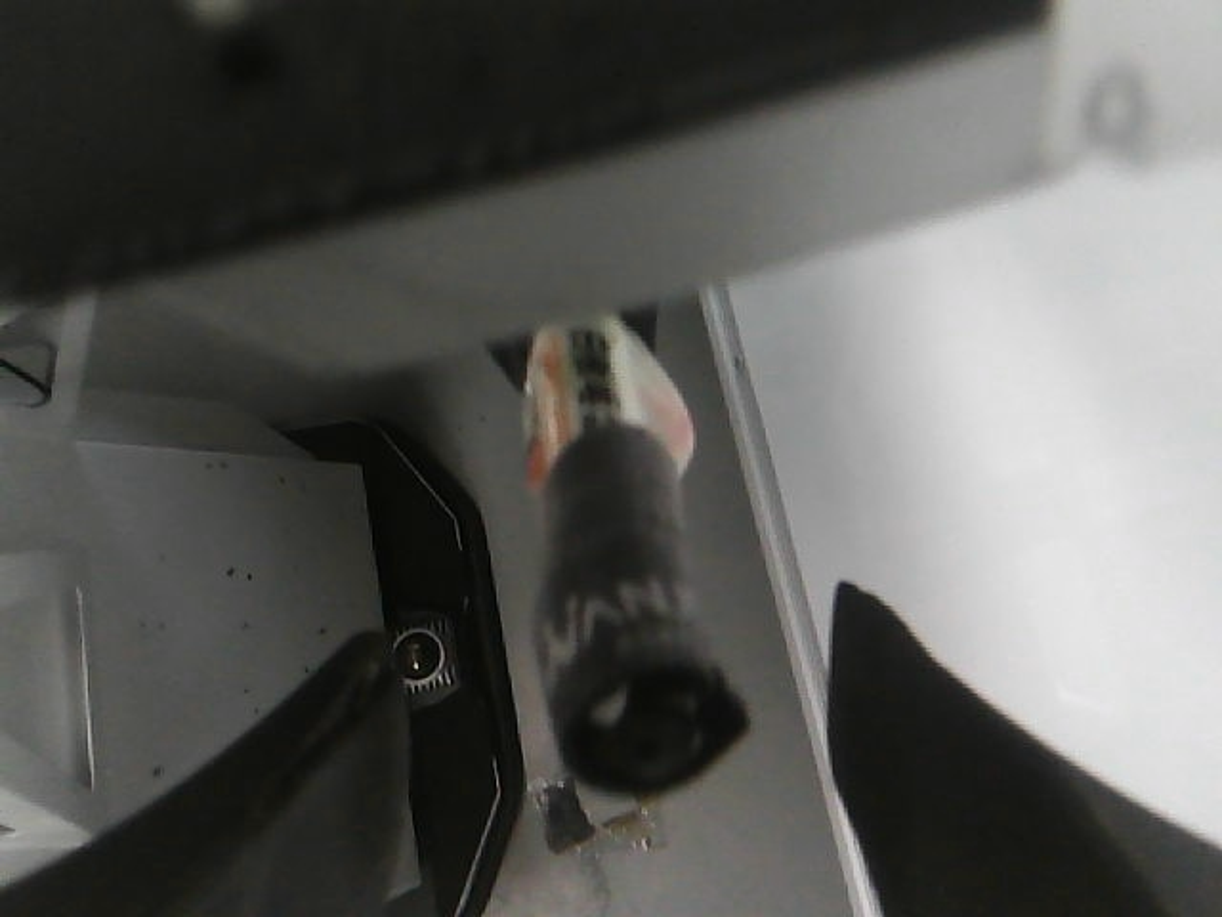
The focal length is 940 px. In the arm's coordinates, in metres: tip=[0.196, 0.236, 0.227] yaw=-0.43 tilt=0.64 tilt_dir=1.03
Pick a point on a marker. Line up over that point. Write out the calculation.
Marker: at (611, 614)
Spot straight below the gripper: (628, 695)
Error right in the picture ≈ -0.002 m
Error up in the picture ≈ 0.009 m
Picture right, in the arm's axes = (cos(yaw), sin(yaw)) = (cos(-0.43), sin(-0.43)) = (0.909, -0.417)
Picture up, in the arm's axes = (-sin(yaw), cos(yaw)) = (0.417, 0.909)
Move = error right × picture right + error up × picture up = -0.002 × (0.909, -0.417) + 0.009 × (0.417, 0.909) = (0.002, 0.009) m
Target = tip + move = (0.196, 0.236) + (0.002, 0.009) = (0.198, 0.245) m
Length of the move = √(0.002² + 0.009²) = 0.009 m
Lined up to begin with (within 0.02 m)? 0.009 < 0.02, so yes
